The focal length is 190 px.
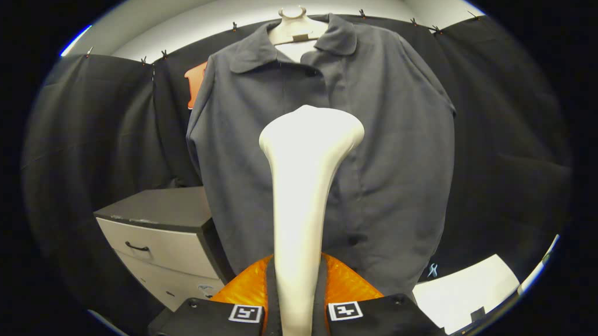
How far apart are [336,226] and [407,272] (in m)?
0.195

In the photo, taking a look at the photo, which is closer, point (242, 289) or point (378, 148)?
point (242, 289)

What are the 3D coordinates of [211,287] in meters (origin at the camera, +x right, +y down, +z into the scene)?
(-0.218, 0.342, 0.333)

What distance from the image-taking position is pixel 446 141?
0.229m

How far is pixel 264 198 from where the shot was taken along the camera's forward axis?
0.294 metres

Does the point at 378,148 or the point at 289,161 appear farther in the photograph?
the point at 378,148

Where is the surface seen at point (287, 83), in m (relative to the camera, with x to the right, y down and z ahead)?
(-0.018, -0.153, 0.268)

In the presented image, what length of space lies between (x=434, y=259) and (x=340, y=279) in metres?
1.298

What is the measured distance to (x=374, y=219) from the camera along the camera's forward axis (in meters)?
0.280

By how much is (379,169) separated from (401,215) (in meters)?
0.097

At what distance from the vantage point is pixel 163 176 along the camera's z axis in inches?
36.65

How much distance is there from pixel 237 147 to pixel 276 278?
23.9 centimetres

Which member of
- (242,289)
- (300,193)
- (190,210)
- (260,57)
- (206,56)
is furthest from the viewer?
(206,56)

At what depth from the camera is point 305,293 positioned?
0.090 meters

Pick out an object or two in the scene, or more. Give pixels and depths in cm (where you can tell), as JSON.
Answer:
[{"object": "drawer cabinet", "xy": [163, 234], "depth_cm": 30.3}, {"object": "garment steamer", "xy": [305, 194], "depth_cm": 11.6}, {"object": "pale hanger", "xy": [294, 29]}, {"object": "grey shirt", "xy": [384, 163], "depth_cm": 27.3}]

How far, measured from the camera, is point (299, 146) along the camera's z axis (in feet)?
0.411

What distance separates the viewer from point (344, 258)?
0.947 feet

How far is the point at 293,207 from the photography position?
4.50 inches
